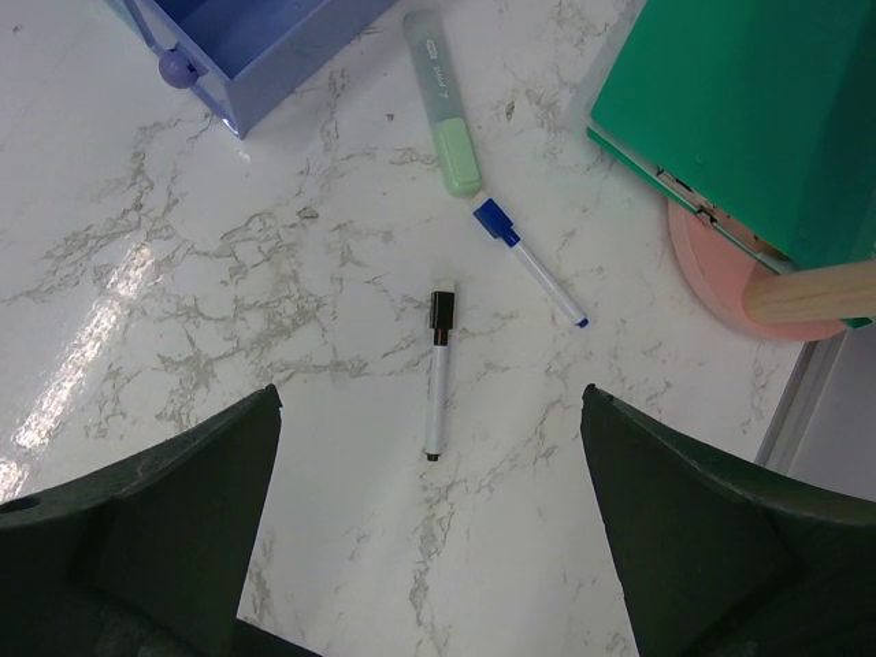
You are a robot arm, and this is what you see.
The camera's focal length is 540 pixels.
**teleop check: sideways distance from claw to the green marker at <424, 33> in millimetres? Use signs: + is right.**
-3

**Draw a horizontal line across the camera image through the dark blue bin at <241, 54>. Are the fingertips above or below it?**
below

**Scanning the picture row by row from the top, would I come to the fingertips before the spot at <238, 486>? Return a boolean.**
true

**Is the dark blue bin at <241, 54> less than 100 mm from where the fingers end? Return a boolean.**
false

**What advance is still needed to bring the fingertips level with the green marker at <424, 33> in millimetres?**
285

